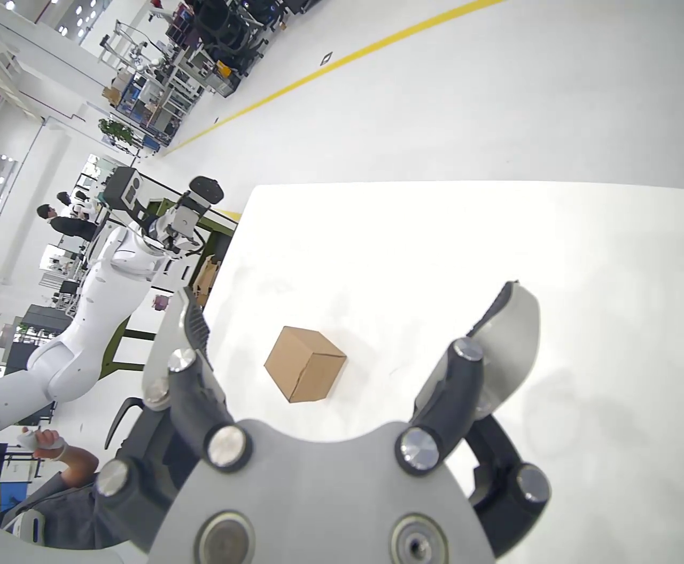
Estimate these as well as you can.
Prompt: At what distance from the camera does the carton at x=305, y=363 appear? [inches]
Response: 14.3 in

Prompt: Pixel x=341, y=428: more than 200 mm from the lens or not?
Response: yes

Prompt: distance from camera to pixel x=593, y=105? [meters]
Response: 0.782 m

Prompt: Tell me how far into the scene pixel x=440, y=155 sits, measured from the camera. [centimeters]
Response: 114.0 cm

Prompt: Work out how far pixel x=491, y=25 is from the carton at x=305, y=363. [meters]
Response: 1.795 m

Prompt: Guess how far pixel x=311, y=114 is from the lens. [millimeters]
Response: 2013 mm

